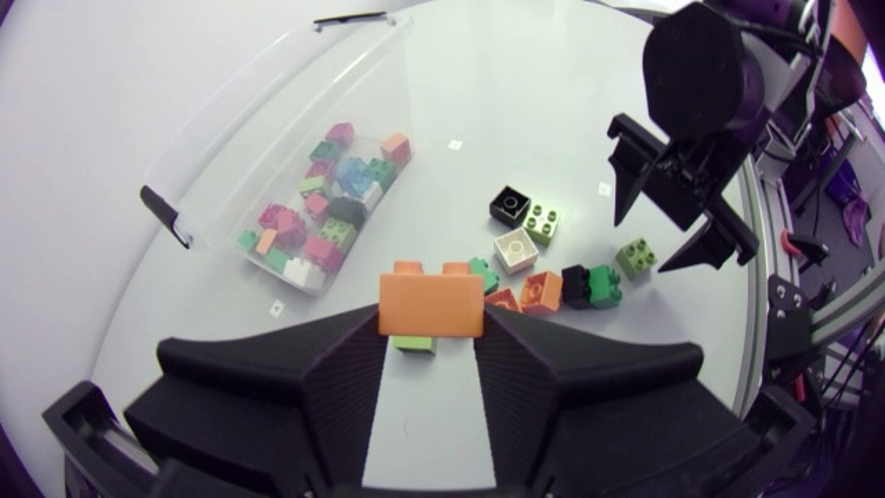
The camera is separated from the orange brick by 0.093 m.
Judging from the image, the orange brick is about 0.032 m long.
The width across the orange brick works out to 0.020 m.
